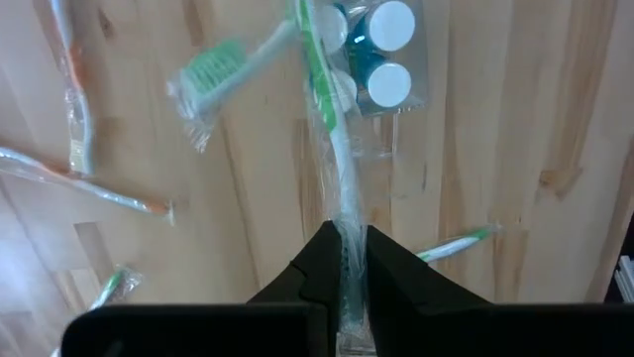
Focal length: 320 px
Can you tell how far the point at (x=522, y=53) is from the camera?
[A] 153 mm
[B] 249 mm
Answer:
[B] 249 mm
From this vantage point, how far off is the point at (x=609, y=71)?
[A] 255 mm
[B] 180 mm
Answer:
[A] 255 mm
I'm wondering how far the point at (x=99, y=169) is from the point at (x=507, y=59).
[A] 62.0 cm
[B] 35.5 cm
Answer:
[B] 35.5 cm
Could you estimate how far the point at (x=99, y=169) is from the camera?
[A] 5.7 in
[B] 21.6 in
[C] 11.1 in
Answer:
[C] 11.1 in
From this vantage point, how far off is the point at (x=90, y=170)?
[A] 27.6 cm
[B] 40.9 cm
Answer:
[A] 27.6 cm
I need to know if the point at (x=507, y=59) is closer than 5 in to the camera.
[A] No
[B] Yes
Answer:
[A] No
